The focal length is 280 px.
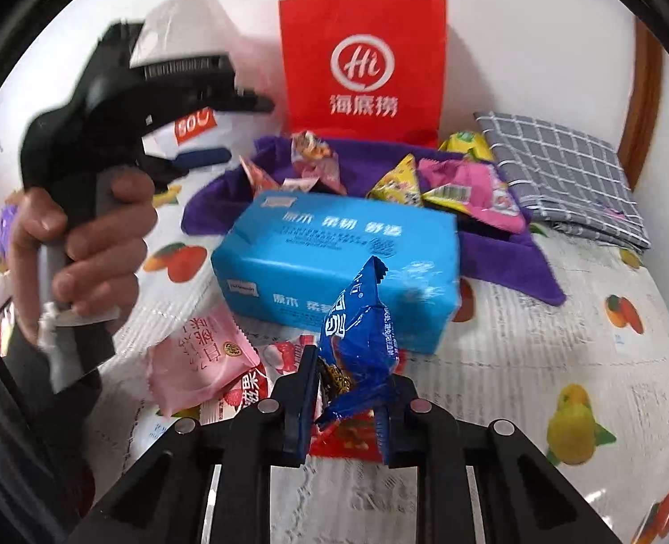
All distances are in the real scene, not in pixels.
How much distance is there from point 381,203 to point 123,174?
16.8 centimetres

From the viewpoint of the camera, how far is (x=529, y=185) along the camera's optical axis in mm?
271

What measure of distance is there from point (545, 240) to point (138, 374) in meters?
0.42

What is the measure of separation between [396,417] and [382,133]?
38.0cm

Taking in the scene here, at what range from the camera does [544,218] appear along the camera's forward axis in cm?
26.0

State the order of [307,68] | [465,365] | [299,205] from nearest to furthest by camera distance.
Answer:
[465,365] < [299,205] < [307,68]

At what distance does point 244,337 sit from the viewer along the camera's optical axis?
0.459 feet

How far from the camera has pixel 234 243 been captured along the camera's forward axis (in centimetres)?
17.0

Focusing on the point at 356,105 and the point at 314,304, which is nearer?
the point at 314,304

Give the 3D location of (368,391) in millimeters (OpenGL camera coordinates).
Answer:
(9, -34, -73)

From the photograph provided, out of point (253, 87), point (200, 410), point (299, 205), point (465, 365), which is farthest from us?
point (253, 87)

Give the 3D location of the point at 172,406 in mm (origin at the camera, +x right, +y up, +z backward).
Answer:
(-90, -72, -119)

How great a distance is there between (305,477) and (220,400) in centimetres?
6.4

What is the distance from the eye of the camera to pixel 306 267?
0.496 ft

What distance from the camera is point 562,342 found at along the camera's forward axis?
0.526ft

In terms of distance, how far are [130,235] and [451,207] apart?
23.9cm

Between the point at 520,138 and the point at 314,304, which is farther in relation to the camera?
the point at 520,138

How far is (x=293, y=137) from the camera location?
28.3cm

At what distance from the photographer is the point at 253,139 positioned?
1.261ft

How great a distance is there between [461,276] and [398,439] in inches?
7.24

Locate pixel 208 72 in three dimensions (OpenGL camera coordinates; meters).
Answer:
(-0.068, 0.108, -0.107)

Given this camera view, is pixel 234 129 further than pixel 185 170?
Yes

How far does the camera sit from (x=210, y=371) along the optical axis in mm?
133
